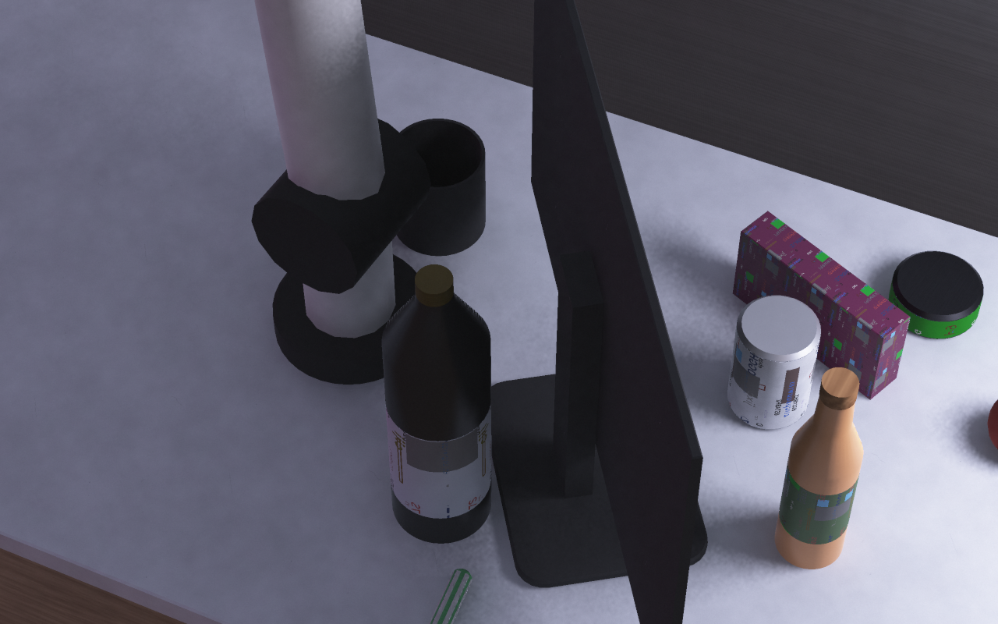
Q1. Could you estimate how far the surface at (652, 444) is from the camera? Answer in meters.
A1. I'd say 1.65 metres.

Q2. How far from the camera would you say the monitor at (615, 372) is? Answer in meters.
A2. About 1.77 metres from the camera.

Q3. Find the distance between the mug at (449, 206) and the camera. Answer in meters.
A3. It's 2.12 metres away.

Q4. If I drew a straight line from the mug at (449, 206) to the surface at (681, 422), how long would it be? Answer in meters.
A4. It's about 0.64 metres.

Q5. How much distance lies between the can at (773, 362) and the surface at (379, 299), point to point? Answer in meters.
A5. 0.36 metres or so.

